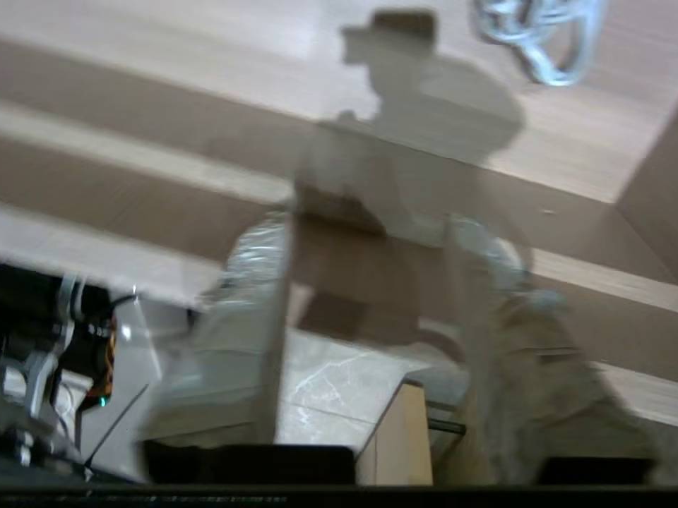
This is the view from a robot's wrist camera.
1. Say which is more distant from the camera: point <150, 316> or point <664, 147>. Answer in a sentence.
Of point <150, 316> and point <664, 147>, the one sitting further away is point <150, 316>.
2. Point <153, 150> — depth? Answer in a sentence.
Point <153, 150> sits 24.2 cm from the camera.
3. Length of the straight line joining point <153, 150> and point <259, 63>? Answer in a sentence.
The real-world distance between point <153, 150> and point <259, 63> is approximately 14.0 cm.
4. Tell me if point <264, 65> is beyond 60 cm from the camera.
no
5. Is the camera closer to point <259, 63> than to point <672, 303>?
no
